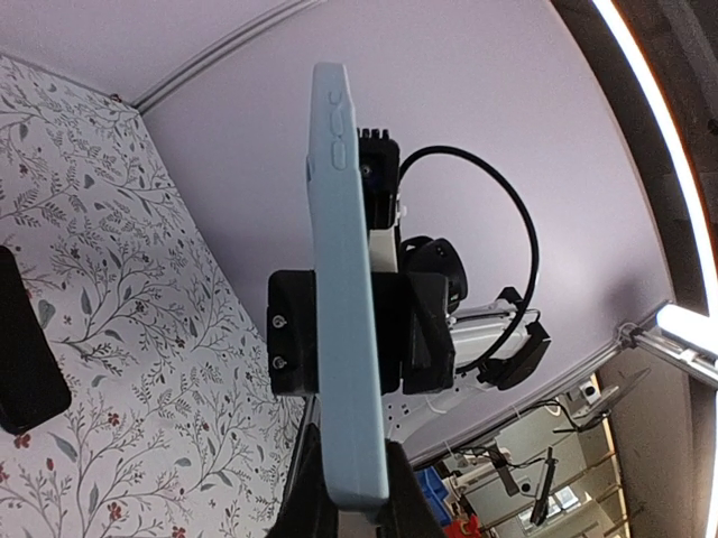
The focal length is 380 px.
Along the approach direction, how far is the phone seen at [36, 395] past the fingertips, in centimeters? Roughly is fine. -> 8 centimeters
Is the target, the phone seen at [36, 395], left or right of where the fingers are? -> left
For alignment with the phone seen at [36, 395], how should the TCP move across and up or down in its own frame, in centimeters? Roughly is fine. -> 24 centimeters left, 9 centimeters down
